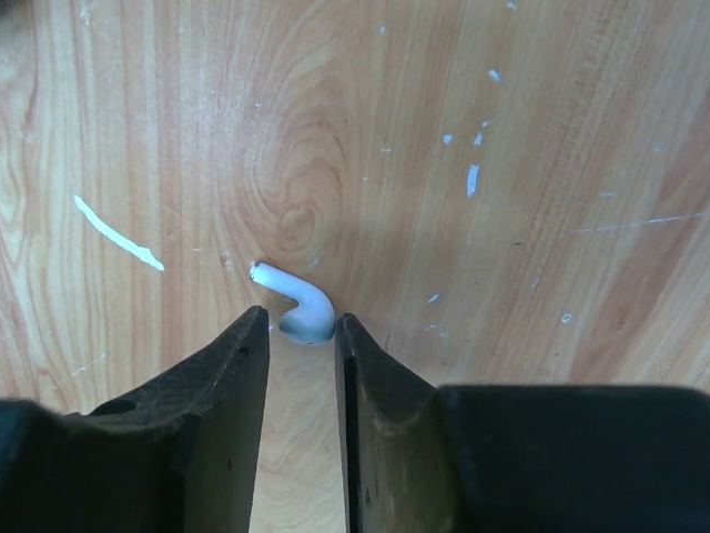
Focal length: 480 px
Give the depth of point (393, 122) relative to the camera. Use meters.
The depth is 0.123 meters.
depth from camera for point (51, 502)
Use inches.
About 1.4 inches.
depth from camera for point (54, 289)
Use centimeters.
About 15.5 centimeters from the camera.
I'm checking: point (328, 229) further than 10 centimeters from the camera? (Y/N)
Y.
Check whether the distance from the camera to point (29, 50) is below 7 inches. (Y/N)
Y.
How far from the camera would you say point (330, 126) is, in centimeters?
That's 12.4 centimeters.
